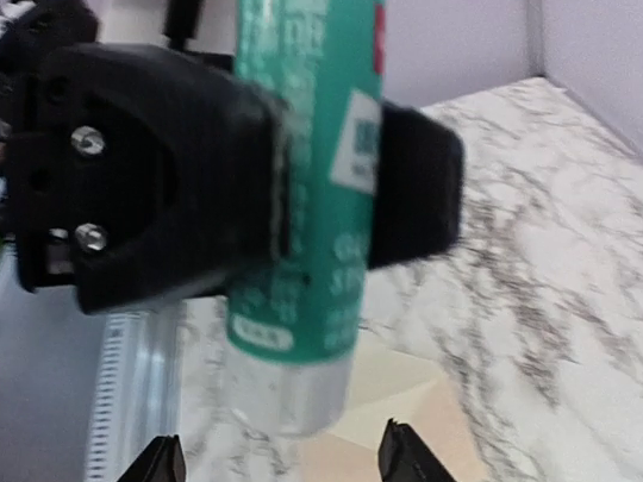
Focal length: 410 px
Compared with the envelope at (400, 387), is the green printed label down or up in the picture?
up
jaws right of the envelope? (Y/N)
N
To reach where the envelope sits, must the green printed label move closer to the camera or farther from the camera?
farther
